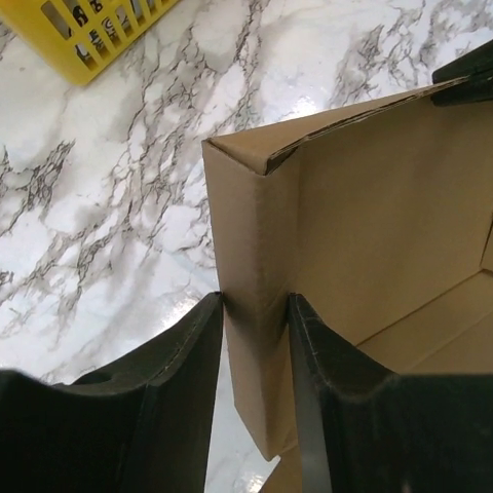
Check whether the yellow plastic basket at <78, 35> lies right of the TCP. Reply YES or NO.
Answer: NO
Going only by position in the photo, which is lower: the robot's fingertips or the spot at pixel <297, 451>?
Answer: the spot at pixel <297, 451>
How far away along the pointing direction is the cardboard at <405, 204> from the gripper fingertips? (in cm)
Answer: 5.9 cm
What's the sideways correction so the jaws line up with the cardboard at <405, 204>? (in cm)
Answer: right by 7.0 cm
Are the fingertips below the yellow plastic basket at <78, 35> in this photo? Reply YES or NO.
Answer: YES
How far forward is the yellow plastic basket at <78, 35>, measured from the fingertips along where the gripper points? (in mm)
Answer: 226 mm
